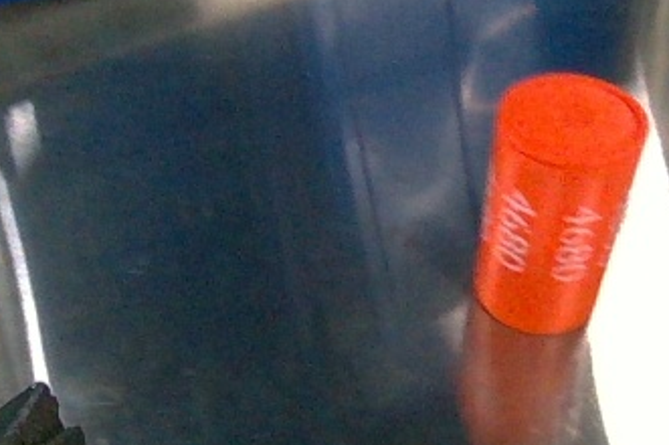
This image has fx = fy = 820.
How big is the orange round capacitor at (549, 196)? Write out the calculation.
True span ≈ 9.2 cm
Edges: (509, 326), (586, 77)
Apparent span = sqrt((586 - 509)^2 + (326 - 77)^2) = 261 px
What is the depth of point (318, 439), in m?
0.266
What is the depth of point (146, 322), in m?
0.307
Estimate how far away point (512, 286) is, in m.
0.283
